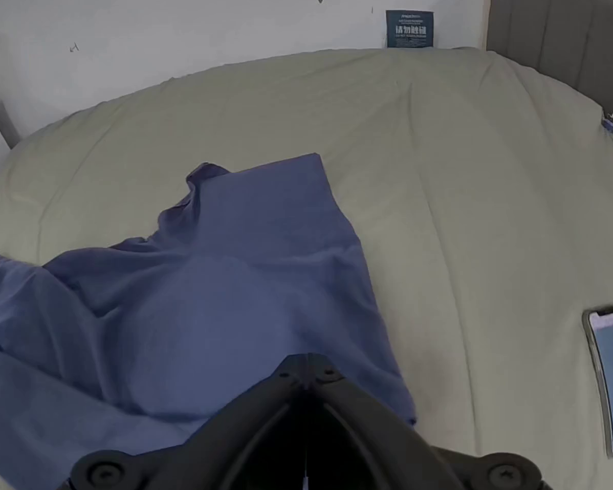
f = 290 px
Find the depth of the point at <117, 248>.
That's 11.4 in.

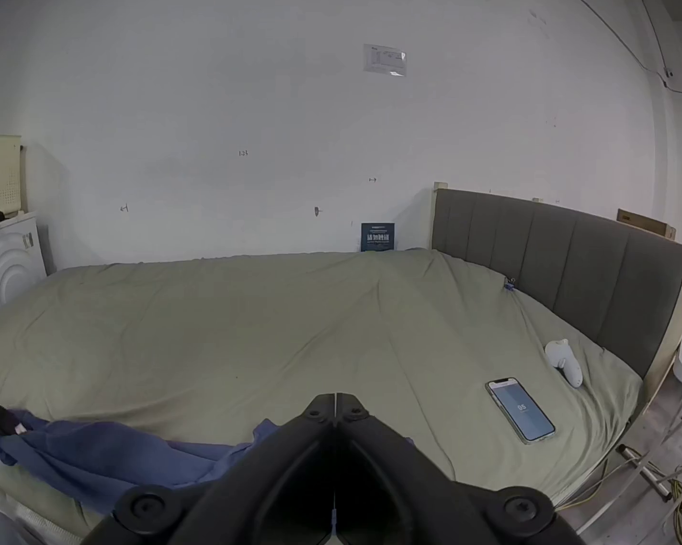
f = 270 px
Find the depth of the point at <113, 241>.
That's 43.0 in.

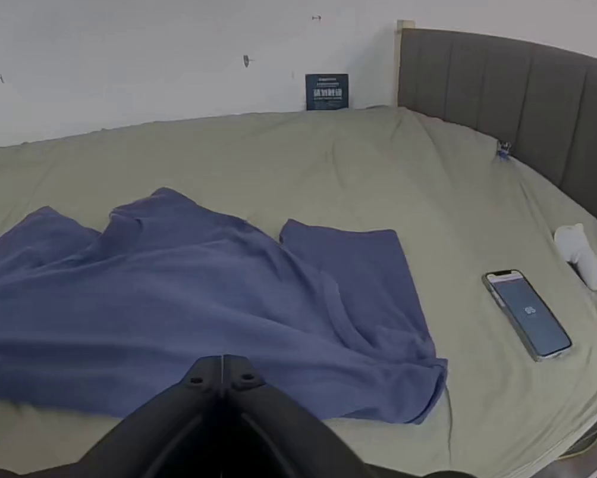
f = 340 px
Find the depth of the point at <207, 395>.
That's 3.3 in.

